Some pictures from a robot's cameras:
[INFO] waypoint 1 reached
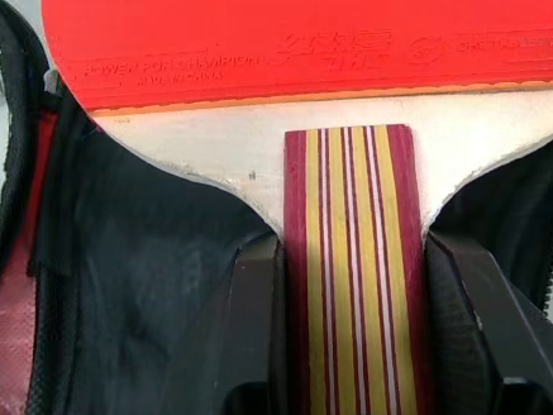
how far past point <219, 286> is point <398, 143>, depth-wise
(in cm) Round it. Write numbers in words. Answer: two centimetres
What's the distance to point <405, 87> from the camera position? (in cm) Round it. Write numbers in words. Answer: ten centimetres
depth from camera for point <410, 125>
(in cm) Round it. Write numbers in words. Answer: ten centimetres
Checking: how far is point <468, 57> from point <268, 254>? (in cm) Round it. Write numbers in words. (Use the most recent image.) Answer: six centimetres
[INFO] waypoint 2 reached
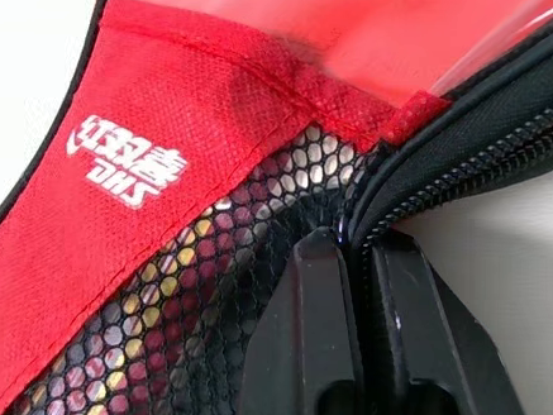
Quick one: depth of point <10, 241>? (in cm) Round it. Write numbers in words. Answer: thirteen centimetres
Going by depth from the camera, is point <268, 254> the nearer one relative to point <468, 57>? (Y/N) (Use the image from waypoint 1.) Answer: Y
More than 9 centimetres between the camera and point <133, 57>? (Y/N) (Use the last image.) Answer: Y
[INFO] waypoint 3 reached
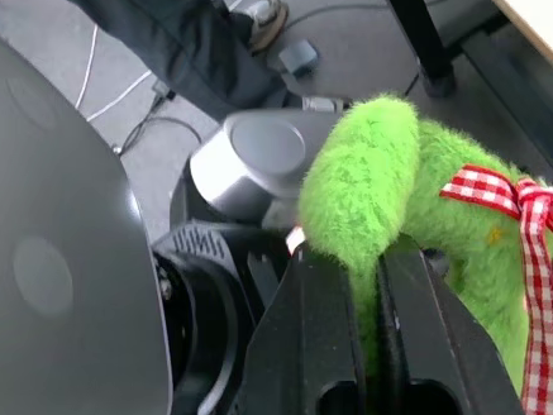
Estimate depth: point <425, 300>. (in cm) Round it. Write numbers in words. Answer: seven centimetres
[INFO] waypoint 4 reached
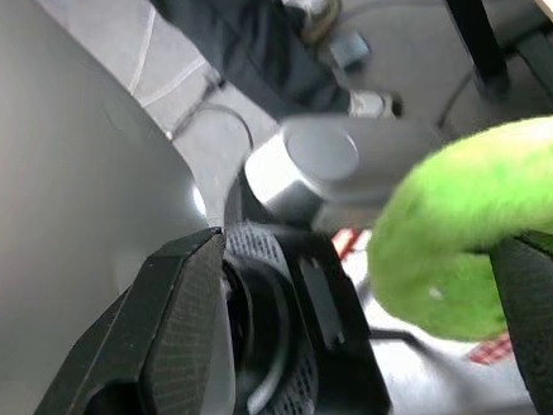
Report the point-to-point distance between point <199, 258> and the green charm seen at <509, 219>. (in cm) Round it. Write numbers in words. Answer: six centimetres
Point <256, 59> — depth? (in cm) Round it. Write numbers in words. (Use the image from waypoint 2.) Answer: ten centimetres
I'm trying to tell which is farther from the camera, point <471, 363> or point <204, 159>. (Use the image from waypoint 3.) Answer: point <204, 159>
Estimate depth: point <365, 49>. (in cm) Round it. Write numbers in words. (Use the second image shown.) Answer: ten centimetres
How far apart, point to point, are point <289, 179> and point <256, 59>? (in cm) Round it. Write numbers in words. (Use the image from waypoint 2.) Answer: three centimetres
